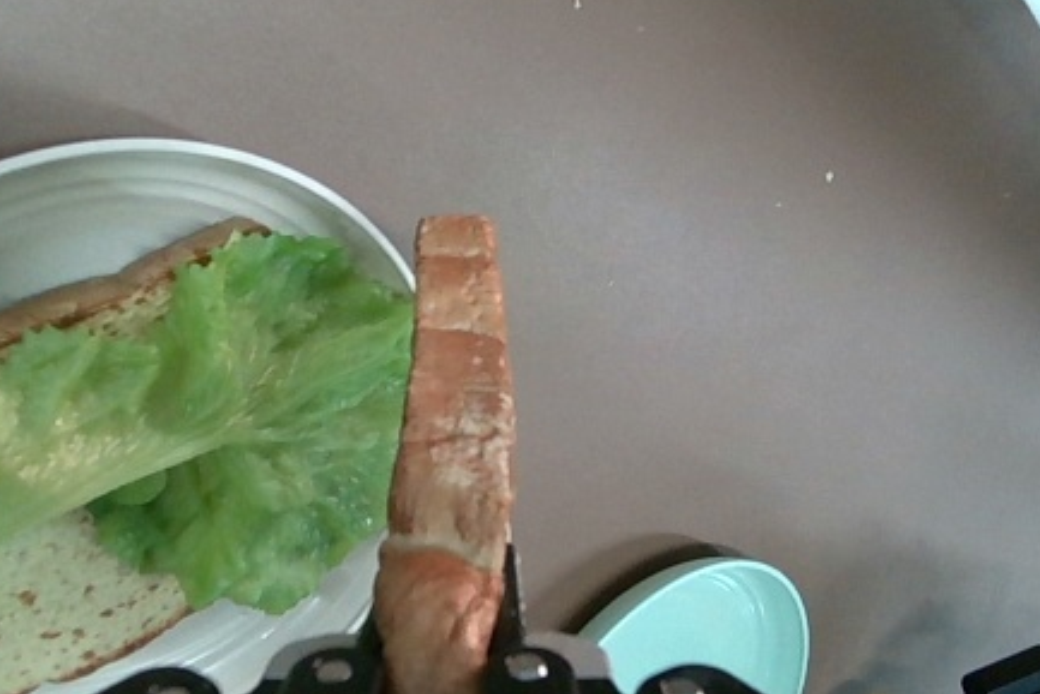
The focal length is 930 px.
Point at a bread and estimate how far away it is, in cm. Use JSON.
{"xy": [450, 488], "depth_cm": 13.7}
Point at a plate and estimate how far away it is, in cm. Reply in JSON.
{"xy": [51, 217], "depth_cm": 24.5}
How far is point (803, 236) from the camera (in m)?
0.45
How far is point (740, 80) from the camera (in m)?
0.39
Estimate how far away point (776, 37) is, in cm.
39.9
